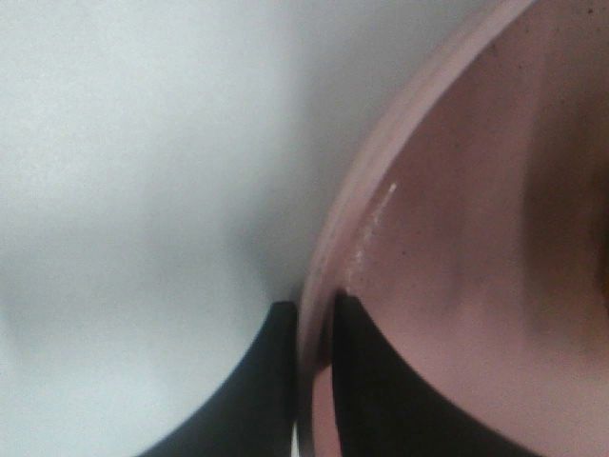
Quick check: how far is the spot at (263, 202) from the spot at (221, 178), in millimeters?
I get 11 mm.
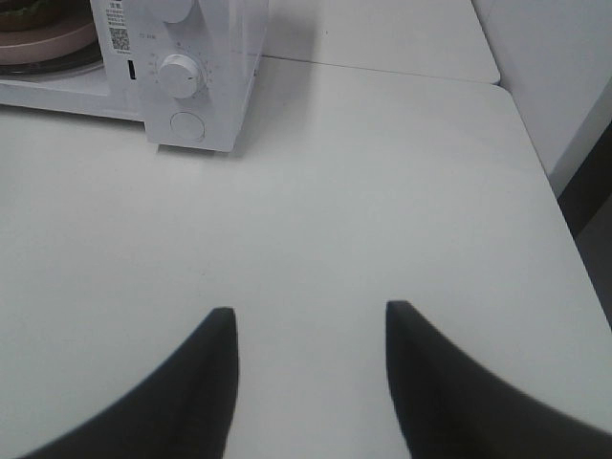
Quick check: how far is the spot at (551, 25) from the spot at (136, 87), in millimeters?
I get 496 mm.
